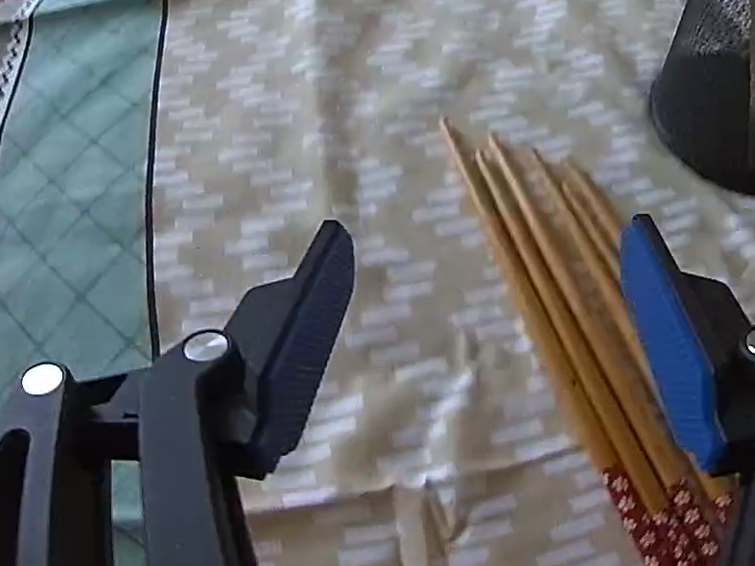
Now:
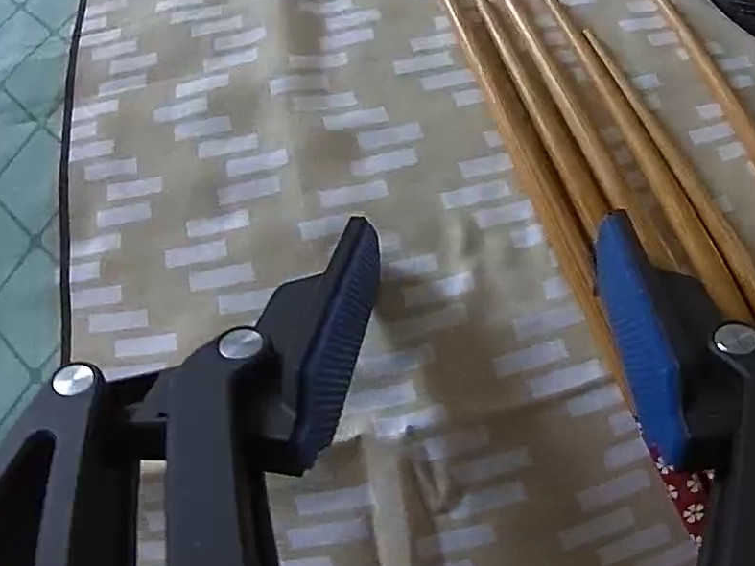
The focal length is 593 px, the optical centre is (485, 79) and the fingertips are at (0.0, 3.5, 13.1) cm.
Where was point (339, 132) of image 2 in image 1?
[372, 267]
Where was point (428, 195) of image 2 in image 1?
[441, 315]
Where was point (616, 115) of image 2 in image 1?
[583, 253]
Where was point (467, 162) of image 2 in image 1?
[470, 290]
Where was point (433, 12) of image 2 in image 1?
[444, 170]
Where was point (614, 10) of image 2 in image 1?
[587, 164]
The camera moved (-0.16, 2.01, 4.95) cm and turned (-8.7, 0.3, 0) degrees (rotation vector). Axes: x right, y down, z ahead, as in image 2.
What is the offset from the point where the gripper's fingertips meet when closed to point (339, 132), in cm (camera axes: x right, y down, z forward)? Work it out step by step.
Match in image 1: (372, 267)
Lens distortion: too large to triangulate
Estimated depth ≈ 14.6 cm
Right of the camera = (x − centre x) × depth / focal length = (339 − 485) × 14.6 / 593 = -3.6 cm
Down from the camera = (y − centre y) × depth / focal length = (132 − 79) × 14.6 / 593 = 1.3 cm
Offset = (right, down, depth) − fingertips = (-3.6, 1.3, 14.6) − (0.0, 3.5, 13.1) = (-3.6, -2.2, 1.5) cm
Is that point where the fingertips would close? no
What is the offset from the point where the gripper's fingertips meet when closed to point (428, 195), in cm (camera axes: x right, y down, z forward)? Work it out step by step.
Match in image 1: (441, 315)
Lens distortion: too large to triangulate
Estimated depth ≈ 13.9 cm
Right of the camera = (x − centre x) × depth / focal length = (428 − 485) × 13.9 / 593 = -1.3 cm
Down from the camera = (y − centre y) × depth / focal length = (195 − 79) × 13.9 / 593 = 2.7 cm
Offset = (right, down, depth) − fingertips = (-1.3, 2.7, 13.9) − (0.0, 3.5, 13.1) = (-1.3, -0.8, 0.8) cm
Is that point where the fingertips would close? maybe
